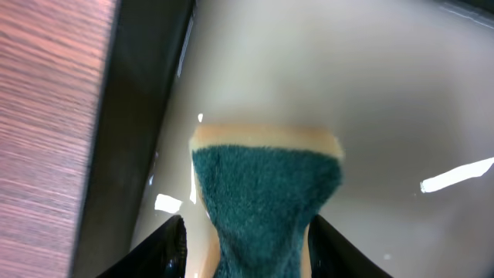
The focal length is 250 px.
move needed by the fingertips to reach the sponge, gripper frame
Answer in centimeters.
=> right by 0.8 / up by 2.5 / forward by 0.2
